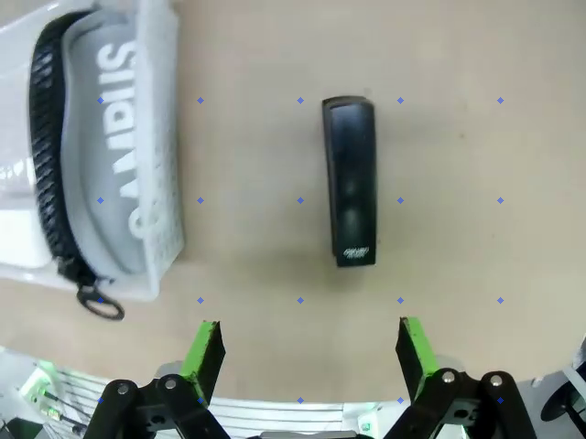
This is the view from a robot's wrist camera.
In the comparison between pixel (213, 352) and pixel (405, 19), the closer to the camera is pixel (213, 352).
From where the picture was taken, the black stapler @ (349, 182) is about 201 millimeters away.
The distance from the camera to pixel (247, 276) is 273 millimeters.
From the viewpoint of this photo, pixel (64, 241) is 167 millimeters away.
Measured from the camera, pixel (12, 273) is 216 millimeters away.
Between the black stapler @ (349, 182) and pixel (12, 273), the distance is 290 millimeters.
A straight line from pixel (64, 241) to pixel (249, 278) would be 151 millimeters long.
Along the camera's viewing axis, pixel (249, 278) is 274 millimeters out.
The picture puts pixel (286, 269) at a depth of 269 millimeters.
